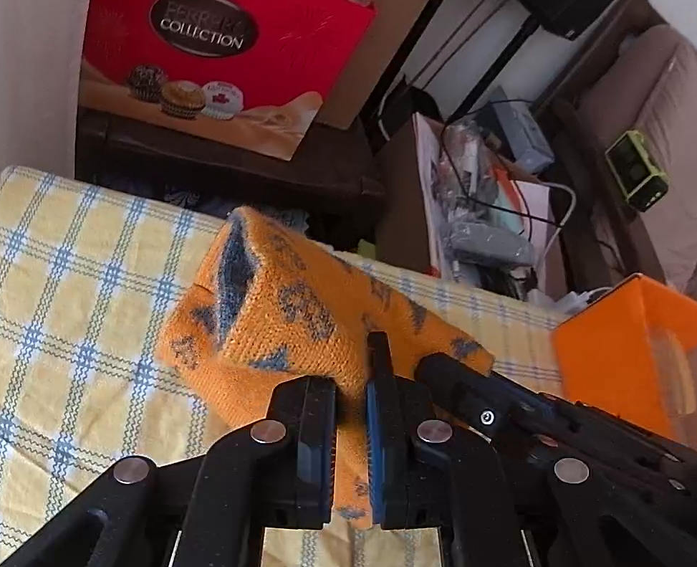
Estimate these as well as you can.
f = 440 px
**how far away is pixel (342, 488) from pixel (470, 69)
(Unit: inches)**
Around 38.7in

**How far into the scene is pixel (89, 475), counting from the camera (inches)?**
Around 6.1in

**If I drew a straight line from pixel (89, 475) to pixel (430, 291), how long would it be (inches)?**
Around 9.3in

